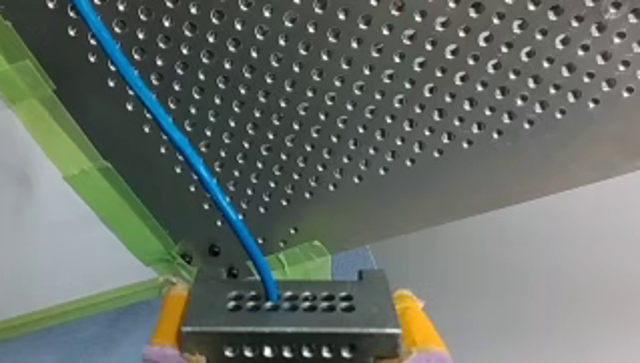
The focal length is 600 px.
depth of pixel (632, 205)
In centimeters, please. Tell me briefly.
In camera coordinates, pixel (632, 205) has a depth of 56.8 centimeters.
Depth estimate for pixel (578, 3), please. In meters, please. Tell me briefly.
The camera sees pixel (578, 3) at a depth of 0.360 meters.
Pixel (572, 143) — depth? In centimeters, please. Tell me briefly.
Pixel (572, 143) appears at a camera distance of 42.1 centimeters.
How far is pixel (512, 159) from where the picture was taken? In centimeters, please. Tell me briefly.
Pixel (512, 159) has a depth from the camera of 43.1 centimeters.
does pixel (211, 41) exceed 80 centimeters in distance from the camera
no
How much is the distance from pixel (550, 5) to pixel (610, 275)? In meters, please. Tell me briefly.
The estimated distance from pixel (610, 275) to pixel (550, 5) is 0.353 meters.
